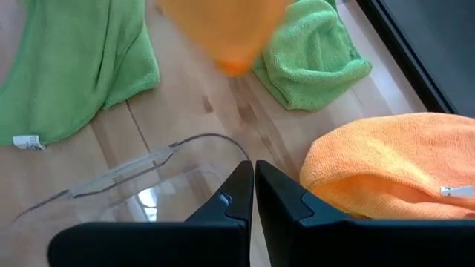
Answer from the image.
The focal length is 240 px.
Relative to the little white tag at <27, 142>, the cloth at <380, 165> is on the right in the image.
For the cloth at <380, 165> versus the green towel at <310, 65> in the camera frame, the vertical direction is down.
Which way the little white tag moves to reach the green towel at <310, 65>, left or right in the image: right.
